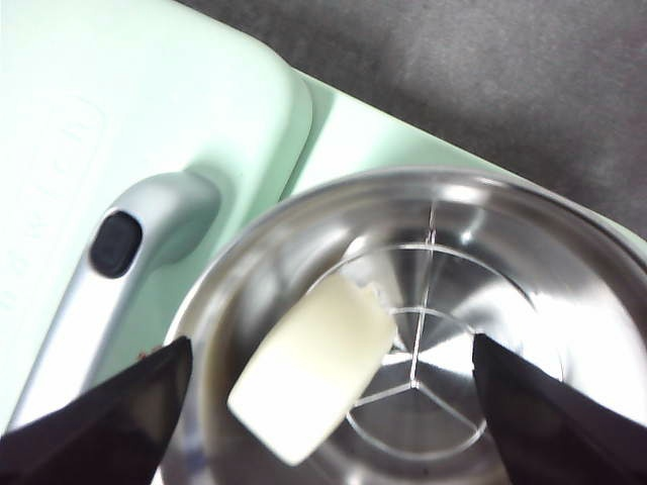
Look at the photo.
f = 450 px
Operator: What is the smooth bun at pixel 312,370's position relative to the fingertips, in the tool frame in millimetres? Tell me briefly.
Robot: It's 7 mm left, 15 mm down and 12 mm forward.
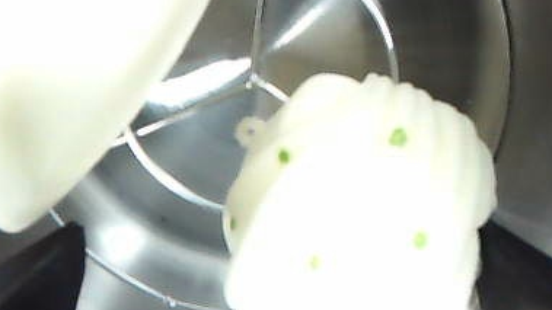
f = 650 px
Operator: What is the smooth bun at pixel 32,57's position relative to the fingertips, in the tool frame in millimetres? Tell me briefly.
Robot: It's 37 mm left, 41 mm up and 12 mm back.
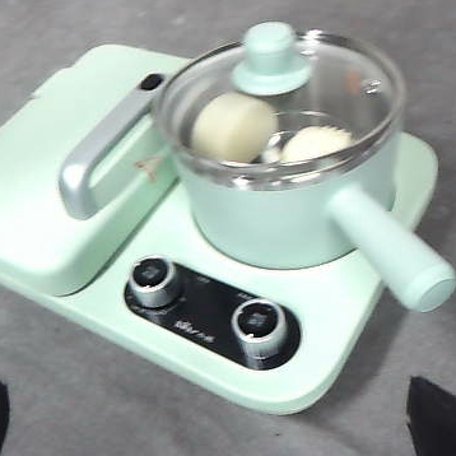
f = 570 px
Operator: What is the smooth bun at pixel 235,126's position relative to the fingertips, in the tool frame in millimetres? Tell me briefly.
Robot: It's 19 mm right, 15 mm up and 302 mm forward.
